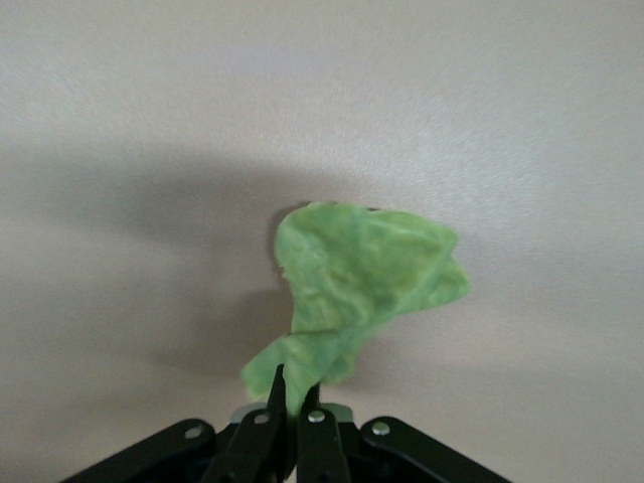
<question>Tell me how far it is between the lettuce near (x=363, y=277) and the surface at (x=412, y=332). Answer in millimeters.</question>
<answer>I'd say 40 mm.</answer>
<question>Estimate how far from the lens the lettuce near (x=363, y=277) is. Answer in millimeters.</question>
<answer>Approximately 169 mm.</answer>
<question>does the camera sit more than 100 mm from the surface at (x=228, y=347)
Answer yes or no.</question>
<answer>Yes</answer>
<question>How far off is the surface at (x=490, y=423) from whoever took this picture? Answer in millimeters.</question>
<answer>192 mm.</answer>
